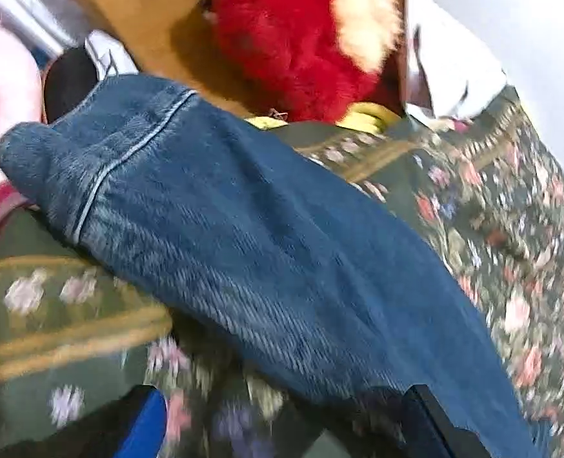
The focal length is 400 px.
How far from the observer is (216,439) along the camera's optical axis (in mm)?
108

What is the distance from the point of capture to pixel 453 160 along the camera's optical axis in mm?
325

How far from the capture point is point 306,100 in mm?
306

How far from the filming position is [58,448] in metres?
0.078

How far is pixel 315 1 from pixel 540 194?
0.500 metres

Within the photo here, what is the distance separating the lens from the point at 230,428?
110 millimetres

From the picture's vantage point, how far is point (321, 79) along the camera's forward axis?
12.00 inches

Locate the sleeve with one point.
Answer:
(257,255)

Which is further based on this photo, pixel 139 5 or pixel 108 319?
pixel 139 5

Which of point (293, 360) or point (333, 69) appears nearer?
point (293, 360)

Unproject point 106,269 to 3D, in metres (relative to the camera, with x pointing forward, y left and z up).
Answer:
(0.109, 0.052, -0.011)

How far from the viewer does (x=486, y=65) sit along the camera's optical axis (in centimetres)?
59.6

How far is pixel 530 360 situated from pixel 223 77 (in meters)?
0.427

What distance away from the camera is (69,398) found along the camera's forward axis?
0.282 ft

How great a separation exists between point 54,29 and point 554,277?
781 millimetres

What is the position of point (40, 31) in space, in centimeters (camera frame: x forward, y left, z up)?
(26.3, 20.4, 17.9)

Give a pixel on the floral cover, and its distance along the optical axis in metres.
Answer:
(104,363), 0.095 metres

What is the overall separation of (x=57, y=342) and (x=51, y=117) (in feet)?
0.687

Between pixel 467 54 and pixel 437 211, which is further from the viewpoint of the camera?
pixel 467 54
